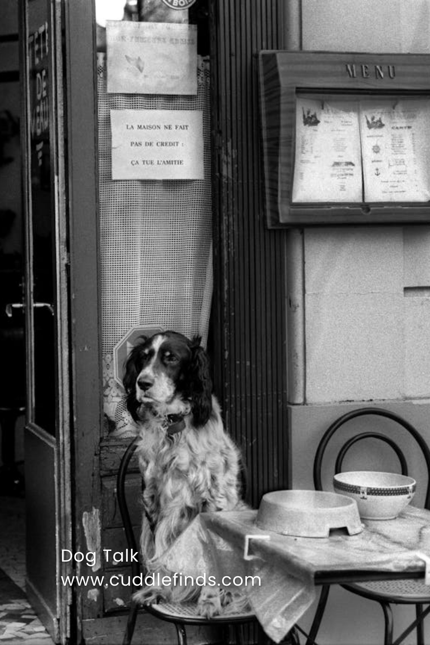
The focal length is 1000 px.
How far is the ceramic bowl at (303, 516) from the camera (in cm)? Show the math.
Opposite edges: (256, 515), (359, 515)
Physical size ≈ 31.9 cm
Size in pixels = 359 - 256 = 103 px
Depth = focal length × physical size / size in pixels = 1000 × 31.9 / 103 = 309.7 cm
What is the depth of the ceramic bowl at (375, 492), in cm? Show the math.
Opposite edges: (333, 486), (416, 486)
Physical size ≈ 28.3 cm
Size in pixels = 416 - 333 = 83 px
Depth = focal length × physical size / size in pixels = 1000 × 28.3 / 83 = 341.0 cm
